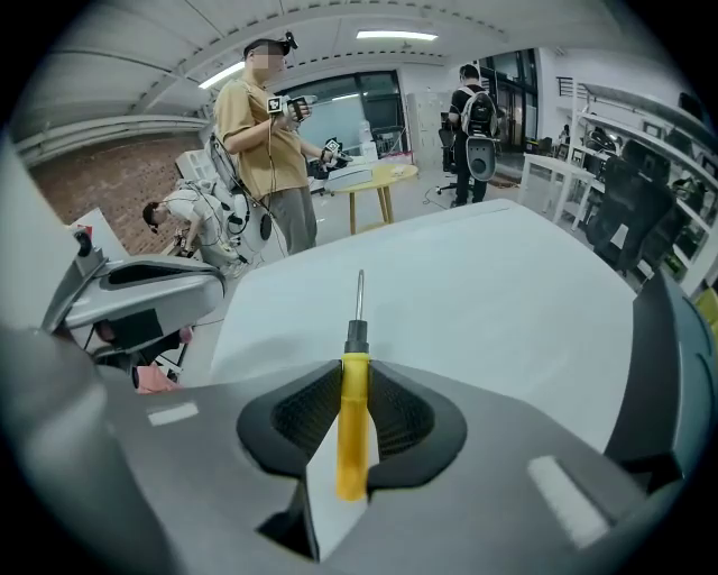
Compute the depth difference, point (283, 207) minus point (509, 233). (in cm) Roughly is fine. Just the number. 58
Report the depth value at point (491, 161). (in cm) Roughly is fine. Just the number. 127
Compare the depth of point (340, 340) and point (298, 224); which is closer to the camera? point (340, 340)
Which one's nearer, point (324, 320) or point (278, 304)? point (324, 320)
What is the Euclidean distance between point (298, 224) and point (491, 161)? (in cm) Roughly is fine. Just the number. 202
